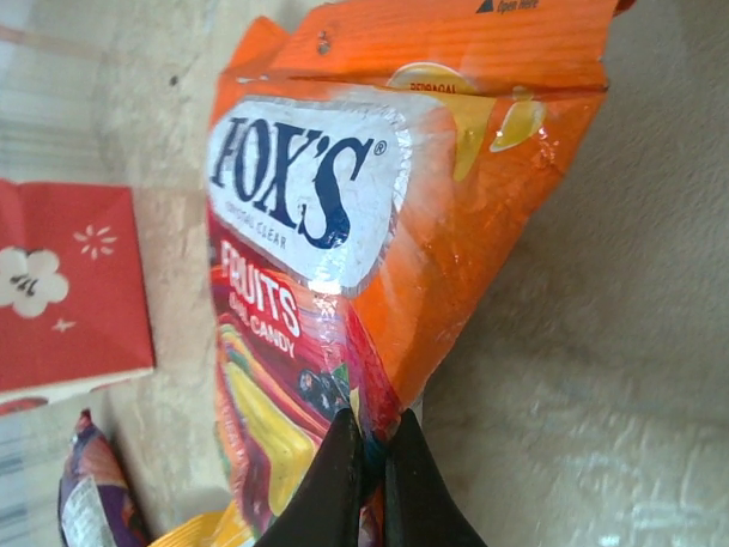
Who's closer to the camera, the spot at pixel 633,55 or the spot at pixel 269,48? The spot at pixel 633,55
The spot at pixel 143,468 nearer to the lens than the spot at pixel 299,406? No
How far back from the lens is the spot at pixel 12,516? 68.7 centimetres
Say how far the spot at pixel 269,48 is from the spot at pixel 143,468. 27.2 centimetres
